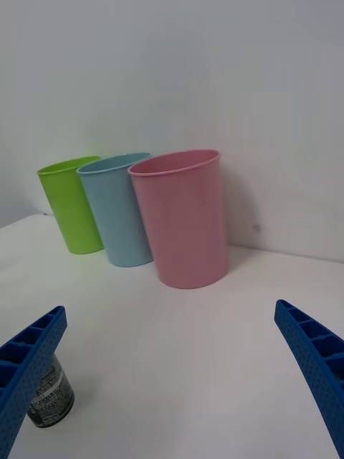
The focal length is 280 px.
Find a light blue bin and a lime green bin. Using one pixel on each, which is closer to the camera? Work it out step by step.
Light blue bin: at (122, 208), depth ≈ 57.1 cm
Lime green bin: at (72, 204), depth ≈ 67.6 cm
Compare the depths: 57.1 < 67.6
Closer: light blue bin
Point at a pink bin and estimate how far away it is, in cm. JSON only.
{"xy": [185, 216], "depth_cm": 46.0}
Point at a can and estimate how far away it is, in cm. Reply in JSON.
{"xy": [54, 399], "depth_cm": 32.0}
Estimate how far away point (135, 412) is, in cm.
32.6
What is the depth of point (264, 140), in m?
0.496
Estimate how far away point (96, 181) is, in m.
0.550
